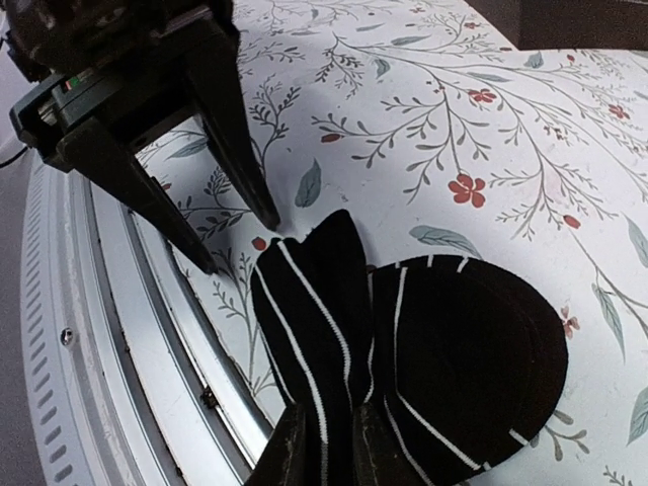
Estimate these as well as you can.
How far away does the spot at (155, 401) sit from the point where this was shot? ~4.8 inches
how far away is the spot at (492, 463) from the camera in this shot ~3.1 inches
Is the spot at (258, 243) set back farther from the camera than the spot at (120, 229)? No
Distance from the spot at (120, 229) to the spot at (492, 463)? ~8.5 inches
Along the viewing direction, how far away is the spot at (508, 86)? ~6.7 inches
Which lies at a shorter distance from the camera: the spot at (217, 229) or the spot at (622, 317)? The spot at (622, 317)
distance from the spot at (622, 317) to the spot at (217, 229)? ~7.1 inches
